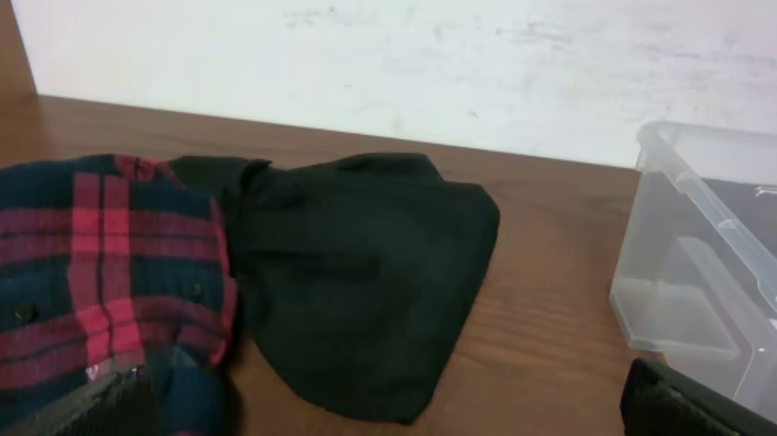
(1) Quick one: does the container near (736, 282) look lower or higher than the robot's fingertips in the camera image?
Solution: higher
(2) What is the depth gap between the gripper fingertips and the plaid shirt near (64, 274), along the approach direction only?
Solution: approximately 135mm
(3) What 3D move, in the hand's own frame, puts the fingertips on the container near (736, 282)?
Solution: right 174mm, down 62mm, forward 127mm
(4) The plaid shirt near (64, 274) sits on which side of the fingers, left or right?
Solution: left
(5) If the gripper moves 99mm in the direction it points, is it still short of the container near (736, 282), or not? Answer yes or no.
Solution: yes
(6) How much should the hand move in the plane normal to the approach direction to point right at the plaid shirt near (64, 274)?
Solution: left 157mm, down 63mm
